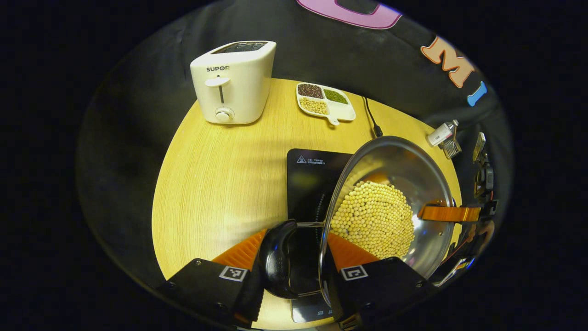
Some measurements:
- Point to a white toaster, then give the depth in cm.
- <232, 81>, 16.3 cm
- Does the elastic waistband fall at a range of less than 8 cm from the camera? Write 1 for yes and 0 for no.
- I can't spot any elastic waistband.
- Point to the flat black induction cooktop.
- <312, 184>
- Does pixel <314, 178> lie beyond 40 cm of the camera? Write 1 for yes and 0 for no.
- 0
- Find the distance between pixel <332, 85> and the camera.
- Its depth is about 40.3 cm.
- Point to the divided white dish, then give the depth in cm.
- <325, 97>, 34.2 cm
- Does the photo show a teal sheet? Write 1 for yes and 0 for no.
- 0
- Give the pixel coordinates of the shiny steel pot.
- <391, 202>
